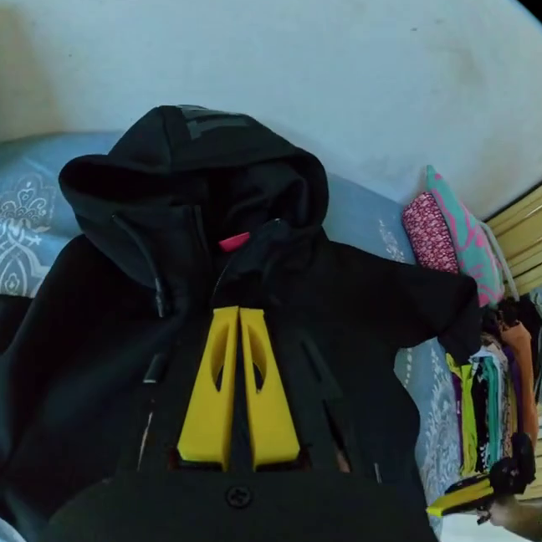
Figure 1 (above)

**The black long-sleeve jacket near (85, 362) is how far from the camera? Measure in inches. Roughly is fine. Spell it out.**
six inches

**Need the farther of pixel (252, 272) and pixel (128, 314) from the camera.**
pixel (252, 272)

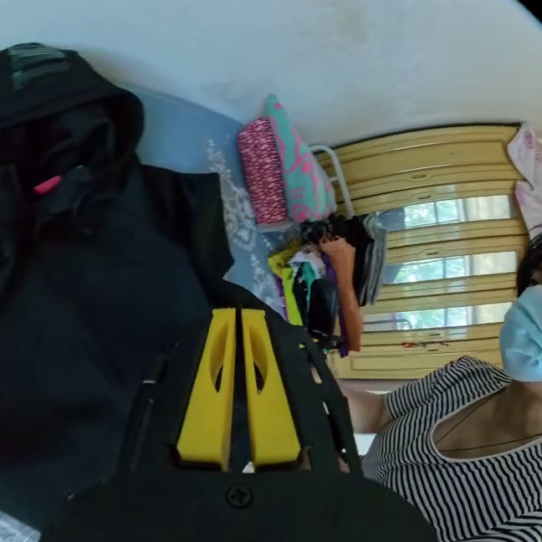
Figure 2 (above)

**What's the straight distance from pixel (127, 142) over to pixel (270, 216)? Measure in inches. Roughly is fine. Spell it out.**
twenty inches

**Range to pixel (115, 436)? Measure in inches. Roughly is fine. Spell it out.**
nine inches

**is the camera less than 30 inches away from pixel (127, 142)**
yes

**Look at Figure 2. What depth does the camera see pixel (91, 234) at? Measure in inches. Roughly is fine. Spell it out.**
eleven inches

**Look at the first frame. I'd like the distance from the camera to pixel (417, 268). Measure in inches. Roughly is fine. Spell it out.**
twenty-one inches

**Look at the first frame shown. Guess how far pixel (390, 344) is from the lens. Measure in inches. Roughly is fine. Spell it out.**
sixteen inches

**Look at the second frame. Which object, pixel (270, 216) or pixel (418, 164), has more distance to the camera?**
pixel (418, 164)

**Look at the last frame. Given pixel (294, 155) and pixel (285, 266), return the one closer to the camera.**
pixel (294, 155)

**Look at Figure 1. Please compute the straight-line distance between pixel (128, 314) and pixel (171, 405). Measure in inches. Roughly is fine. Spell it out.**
seven inches

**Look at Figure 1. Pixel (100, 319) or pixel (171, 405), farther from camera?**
pixel (100, 319)

